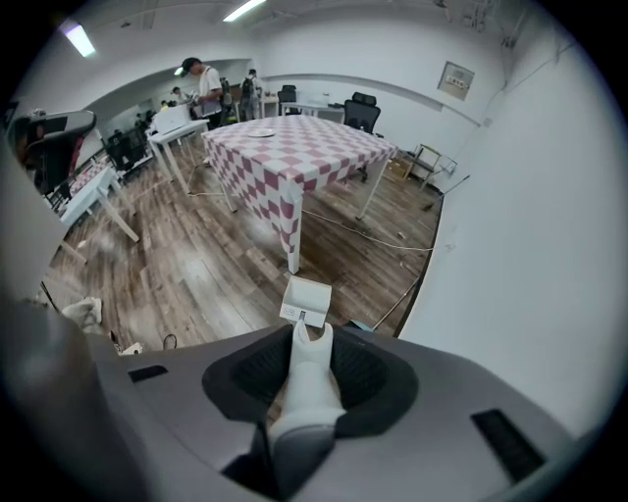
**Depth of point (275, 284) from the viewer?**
About 99.4 cm

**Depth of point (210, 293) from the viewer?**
About 89.7 cm

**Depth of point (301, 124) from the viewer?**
About 87.1 cm

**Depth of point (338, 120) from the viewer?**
About 249.2 cm

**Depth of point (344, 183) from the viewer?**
About 180.3 cm

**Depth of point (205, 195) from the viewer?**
About 145.1 cm

